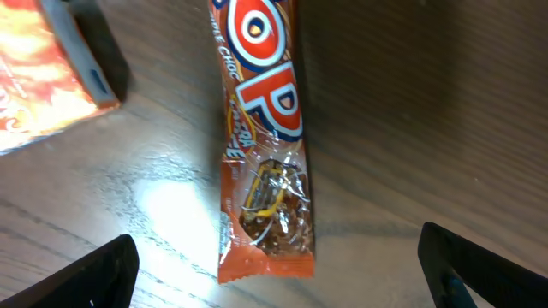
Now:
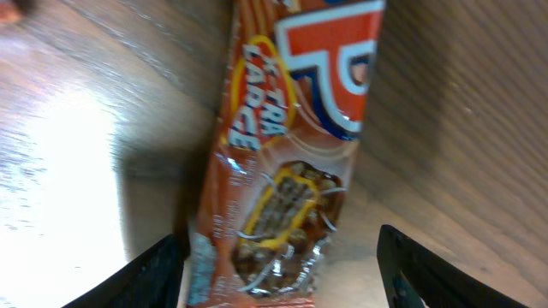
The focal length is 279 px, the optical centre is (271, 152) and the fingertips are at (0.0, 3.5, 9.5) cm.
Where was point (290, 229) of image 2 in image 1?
[277, 203]
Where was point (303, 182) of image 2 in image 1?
[276, 172]
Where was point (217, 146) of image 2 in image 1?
[221, 158]
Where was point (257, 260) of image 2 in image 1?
[257, 224]
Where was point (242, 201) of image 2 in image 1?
[241, 188]
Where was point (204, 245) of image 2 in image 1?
[224, 217]
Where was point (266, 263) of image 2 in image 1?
[265, 226]
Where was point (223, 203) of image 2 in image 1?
[230, 190]
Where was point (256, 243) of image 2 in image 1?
[254, 213]
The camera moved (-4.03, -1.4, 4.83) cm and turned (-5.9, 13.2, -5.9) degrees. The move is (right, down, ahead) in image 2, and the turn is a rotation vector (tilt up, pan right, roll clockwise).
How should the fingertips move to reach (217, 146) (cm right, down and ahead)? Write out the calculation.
In image 1: (221, 158)
Lens distortion: small
With the camera's turn undone = (221, 158) rotated by (5.9, -13.2, 5.9) degrees = (151, 119)
Disparity in x = 151 - 217 = -66 px
Pixels from centre = 151 - 271 = -120 px
Depth = (focal length · move right - pixels from centre · move ahead) / disparity = (279 · (-4.03) - (-120) · 4.83) / (-66) = (-1124.37 - (-579.6)) / (-66) = -544.77 / (-66) = 8.3 cm
Right of the camera = (x - centre x) · depth / focal length = (217 - 271) · 8.3 / 279 = -1.6 cm
Down from the camera = (y - centre y) · depth / focal length = (146 - 152) · 8.3 / 279 = -0.2 cm
Offset = (right, down, depth) - fingertips = (-1.6, -0.2, 8.3) - (0.0, 3.5, 9.5) = (-1.6, -3.7, -1.2) cm
Is that point where the fingertips would close? no
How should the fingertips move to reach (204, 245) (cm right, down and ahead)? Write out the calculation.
In image 1: (224, 217)
Lens distortion: small
With the camera's turn undone = (224, 217) rotated by (5.9, -13.2, 5.9) degrees = (150, 182)
Disparity in y = 182 - 245 = -63 px
Pixels from centre = 182 - 152 = 30 px
Depth = (focal length · move down - pixels from centre · move ahead) / disparity = (279 · (-1.4) - 30 · 4.83) / (-63) = (-390.6 - 144.9) / (-63) = -535.5 / (-63) = 8.5 cm
Right of the camera = (x - centre x) · depth / focal length = (204 - 271) · 8.5 / 279 = -2.0 cm
Down from the camera = (y - centre y) · depth / focal length = (245 - 152) · 8.5 / 279 = 2.8 cm
Offset = (right, down, depth) - fingertips = (-2.0, 2.8, 8.5) - (0.0, 3.5, 9.5) = (-2.0, -0.7, -1.0) cm
Is that point where the fingertips would close? maybe
